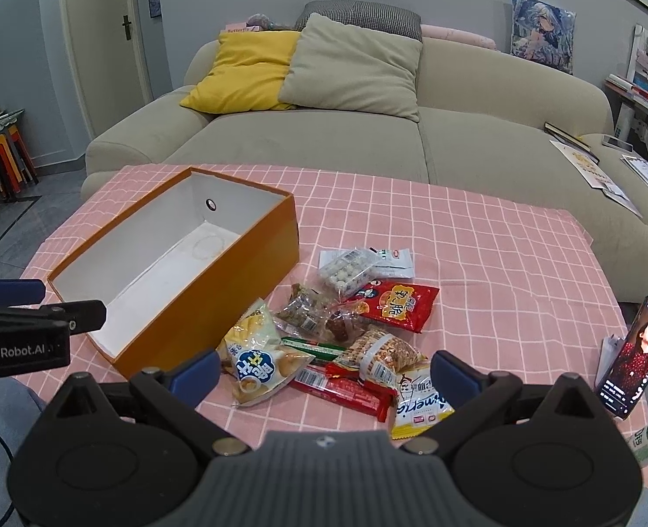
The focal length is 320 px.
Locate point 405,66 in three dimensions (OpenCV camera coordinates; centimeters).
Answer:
(28.3, -69.7, 97.5)

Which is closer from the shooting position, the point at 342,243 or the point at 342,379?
the point at 342,379

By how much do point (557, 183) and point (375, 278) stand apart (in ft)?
2.087

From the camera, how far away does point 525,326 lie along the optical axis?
384mm

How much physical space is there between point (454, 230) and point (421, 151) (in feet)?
1.149

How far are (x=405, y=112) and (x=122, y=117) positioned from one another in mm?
2523

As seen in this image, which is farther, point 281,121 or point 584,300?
point 281,121

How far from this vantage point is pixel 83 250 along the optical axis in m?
0.362

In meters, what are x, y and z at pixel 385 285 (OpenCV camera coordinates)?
(0.081, 0.029, 0.422)

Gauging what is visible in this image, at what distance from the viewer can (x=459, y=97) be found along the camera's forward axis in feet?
3.497

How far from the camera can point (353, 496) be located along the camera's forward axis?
42 mm

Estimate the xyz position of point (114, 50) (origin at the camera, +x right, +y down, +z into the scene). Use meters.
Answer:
(-1.742, -1.791, 1.865)

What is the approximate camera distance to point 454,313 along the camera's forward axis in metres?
0.411

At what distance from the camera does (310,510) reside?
0.127ft

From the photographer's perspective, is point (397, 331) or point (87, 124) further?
point (87, 124)

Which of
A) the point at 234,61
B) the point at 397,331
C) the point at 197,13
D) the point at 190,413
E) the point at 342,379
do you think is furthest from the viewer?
the point at 197,13

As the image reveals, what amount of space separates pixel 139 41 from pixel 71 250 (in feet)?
8.938

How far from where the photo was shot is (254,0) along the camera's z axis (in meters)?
1.104

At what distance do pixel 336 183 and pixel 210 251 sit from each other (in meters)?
0.289

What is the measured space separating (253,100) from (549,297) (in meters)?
1.001

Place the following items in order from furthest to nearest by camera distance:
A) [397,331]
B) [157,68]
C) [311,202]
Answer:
[157,68], [311,202], [397,331]

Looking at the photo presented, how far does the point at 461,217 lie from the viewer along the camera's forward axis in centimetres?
56.7

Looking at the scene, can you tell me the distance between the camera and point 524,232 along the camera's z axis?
0.537 metres
